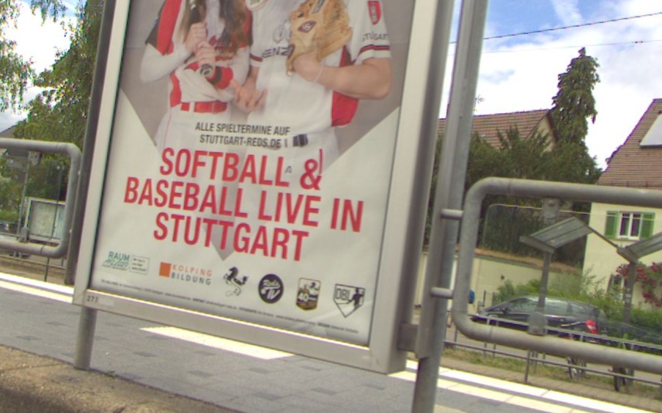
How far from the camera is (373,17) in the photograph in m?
2.41

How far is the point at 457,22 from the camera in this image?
2371mm

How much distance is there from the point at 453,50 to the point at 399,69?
18 centimetres

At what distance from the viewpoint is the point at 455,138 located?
2.32 m

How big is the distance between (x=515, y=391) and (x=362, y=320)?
8941 millimetres

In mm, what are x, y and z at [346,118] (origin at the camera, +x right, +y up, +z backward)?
(46, 276, -2410)

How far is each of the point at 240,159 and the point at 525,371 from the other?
12035 millimetres

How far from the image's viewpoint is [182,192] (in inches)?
103

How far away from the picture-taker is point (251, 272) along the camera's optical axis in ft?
8.17

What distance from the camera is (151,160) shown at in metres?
2.71

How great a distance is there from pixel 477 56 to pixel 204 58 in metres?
0.97

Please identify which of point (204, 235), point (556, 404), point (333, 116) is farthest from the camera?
point (556, 404)

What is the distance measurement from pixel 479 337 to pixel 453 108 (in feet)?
2.15

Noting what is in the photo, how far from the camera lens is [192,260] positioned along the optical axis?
257cm

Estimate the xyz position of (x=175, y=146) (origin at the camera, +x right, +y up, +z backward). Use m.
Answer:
(-0.58, 0.21, -2.66)

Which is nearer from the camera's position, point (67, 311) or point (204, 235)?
point (204, 235)

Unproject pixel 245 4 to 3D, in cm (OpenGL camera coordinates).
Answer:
(-31, 69, -259)

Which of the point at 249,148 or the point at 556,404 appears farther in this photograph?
the point at 556,404

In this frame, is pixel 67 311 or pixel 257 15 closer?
pixel 257 15

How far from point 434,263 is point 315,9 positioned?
36.7 inches

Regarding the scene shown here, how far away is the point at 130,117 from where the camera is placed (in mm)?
2770

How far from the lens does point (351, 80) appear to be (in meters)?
2.41

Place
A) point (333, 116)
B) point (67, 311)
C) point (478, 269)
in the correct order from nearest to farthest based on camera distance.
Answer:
1. point (478, 269)
2. point (333, 116)
3. point (67, 311)
